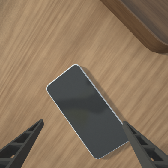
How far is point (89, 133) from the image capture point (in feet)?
0.495

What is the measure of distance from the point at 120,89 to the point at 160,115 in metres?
0.075

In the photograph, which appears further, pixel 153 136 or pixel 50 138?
pixel 50 138

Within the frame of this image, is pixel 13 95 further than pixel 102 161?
Yes

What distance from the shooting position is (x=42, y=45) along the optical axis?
167 mm

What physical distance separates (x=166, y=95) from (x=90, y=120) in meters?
0.131

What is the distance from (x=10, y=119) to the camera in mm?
180

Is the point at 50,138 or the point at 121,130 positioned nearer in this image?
the point at 121,130

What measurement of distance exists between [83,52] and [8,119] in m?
0.203

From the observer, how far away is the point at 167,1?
0.136 m

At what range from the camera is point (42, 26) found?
16.6 cm

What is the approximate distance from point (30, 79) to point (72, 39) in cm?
11.3

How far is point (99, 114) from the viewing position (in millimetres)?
148

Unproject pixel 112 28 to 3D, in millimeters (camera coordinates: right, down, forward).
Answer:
(49, -96, 150)

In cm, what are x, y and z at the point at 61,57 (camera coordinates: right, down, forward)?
(-4.1, -4.9, 16.3)

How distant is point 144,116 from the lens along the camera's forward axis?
147 millimetres

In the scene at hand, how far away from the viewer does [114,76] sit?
0.497 feet
